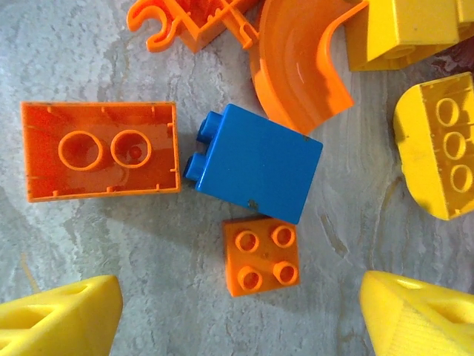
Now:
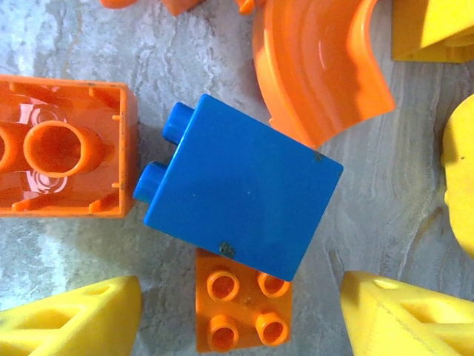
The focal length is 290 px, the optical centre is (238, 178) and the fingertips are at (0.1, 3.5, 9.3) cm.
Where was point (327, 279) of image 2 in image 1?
[322, 237]
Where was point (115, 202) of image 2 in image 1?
[172, 182]
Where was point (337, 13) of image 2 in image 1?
[307, 43]
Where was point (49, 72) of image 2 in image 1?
[108, 99]
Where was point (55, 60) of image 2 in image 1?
[111, 90]
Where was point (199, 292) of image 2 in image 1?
[229, 248]
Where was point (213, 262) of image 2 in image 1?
[238, 226]
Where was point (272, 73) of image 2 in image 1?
[268, 87]
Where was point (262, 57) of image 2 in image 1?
[259, 77]
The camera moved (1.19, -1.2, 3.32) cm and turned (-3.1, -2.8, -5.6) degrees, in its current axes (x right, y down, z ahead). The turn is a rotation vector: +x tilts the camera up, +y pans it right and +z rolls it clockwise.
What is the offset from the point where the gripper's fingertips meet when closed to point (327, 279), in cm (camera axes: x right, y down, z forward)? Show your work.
Same point in image 1: (322, 237)
Lens distortion: small
Corrected for the turn = (322, 237) rotated by (3.1, 2.8, 5.6) degrees = (331, 230)
Disparity in y = 230 - 279 = -49 px
Pixels from centre = 230 - 178 = 52 px
Depth = (focal length * move down - pixels from centre * move ahead) / disparity = (290 * (-1.2) - 52 * 3.32) / (-49) = (-348 - 172.64) / (-49) = -520.64 / (-49) = 10.6 cm
Right of the camera = (x - centre x) * depth / focal length = (327 - 238) * 10.6 / 290 = 3.3 cm
Down from the camera = (y - centre y) * depth / focal length = (279 - 178) * 10.6 / 290 = 3.7 cm
From the fingertips = (right, down, depth) - fingertips = (3.3, 3.7, 10.6) - (0.1, 3.5, 9.3) = (3.2, 0.2, 1.3) cm
Between the fingers? maybe
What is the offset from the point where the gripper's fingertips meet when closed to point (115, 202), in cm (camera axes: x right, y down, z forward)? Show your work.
Same point in image 1: (172, 182)
Lens distortion: small
Corrected for the turn = (172, 182) rotated by (3.1, 2.8, 5.6) degrees = (187, 161)
Disparity in x = 187 - 115 = 72 px
Pixels from centre = 187 - 238 = -51 px
Depth = (focal length * move right - pixels from centre * move ahead) / disparity = (290 * 1.19 - (-51) * 3.32) / 72 = (345.1 - (-169.32)) / 72 = 514.42 / 72 = 7.1 cm
Right of the camera = (x - centre x) * depth / focal length = (115 - 238) * 7.1 / 290 = -3.0 cm
Down from the camera = (y - centre y) * depth / focal length = (202 - 178) * 7.1 / 290 = 0.6 cm
From the fingertips = (right, down, depth) - fingertips = (-3.0, 0.6, 7.1) - (0.1, 3.5, 9.3) = (-3.1, -2.9, -2.2) cm
Between the fingers? no
